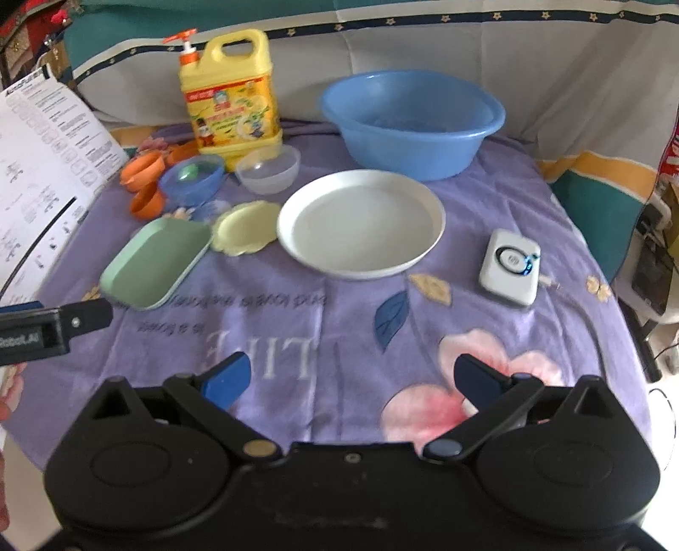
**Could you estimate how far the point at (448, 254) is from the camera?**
Maybe 33.0 cm.

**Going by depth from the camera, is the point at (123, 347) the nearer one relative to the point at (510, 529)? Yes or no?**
No.

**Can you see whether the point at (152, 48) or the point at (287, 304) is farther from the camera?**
My answer is the point at (152, 48).

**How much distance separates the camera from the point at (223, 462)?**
It's about 4.9 cm away.

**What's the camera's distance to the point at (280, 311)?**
Depth: 29.4 cm.

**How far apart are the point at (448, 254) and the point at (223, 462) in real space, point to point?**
About 31.6 cm, straight-line.

